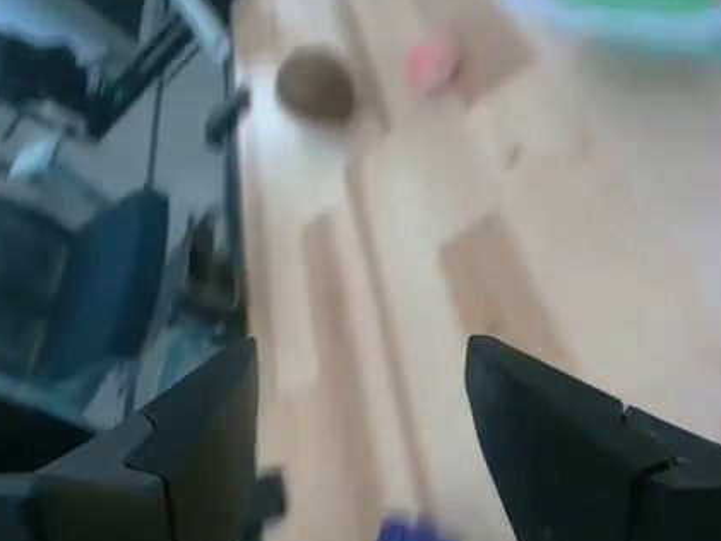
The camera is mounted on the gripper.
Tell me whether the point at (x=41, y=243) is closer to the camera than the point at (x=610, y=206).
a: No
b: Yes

a

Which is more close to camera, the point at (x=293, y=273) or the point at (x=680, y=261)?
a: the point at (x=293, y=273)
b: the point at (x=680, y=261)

b

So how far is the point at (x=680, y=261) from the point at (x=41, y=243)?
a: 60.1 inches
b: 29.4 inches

a

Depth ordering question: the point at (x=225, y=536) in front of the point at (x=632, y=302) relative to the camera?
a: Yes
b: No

a

